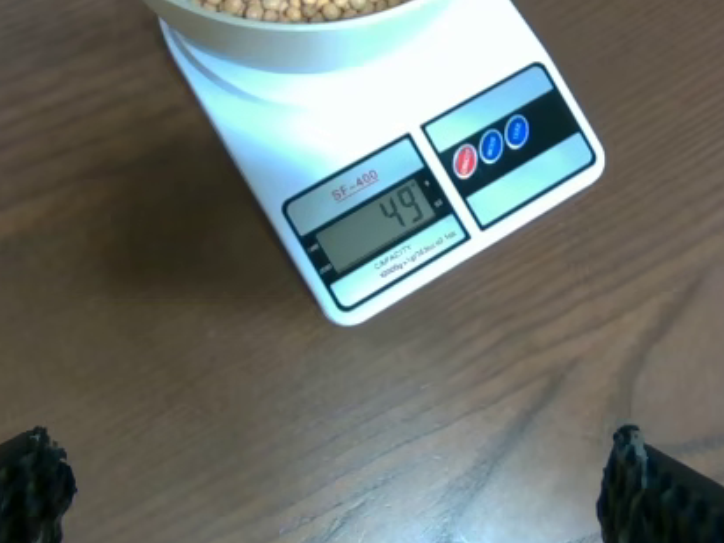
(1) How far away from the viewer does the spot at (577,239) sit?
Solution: I'd say 28 centimetres.
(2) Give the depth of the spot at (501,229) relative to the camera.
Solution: 26 centimetres, roughly.
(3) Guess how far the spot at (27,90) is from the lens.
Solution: 27 centimetres from the camera.
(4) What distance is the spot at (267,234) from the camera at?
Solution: Somewhere near 27 centimetres.
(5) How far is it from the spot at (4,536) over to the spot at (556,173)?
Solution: Close to 25 centimetres.
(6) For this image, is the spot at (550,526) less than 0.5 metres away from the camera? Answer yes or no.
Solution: Yes
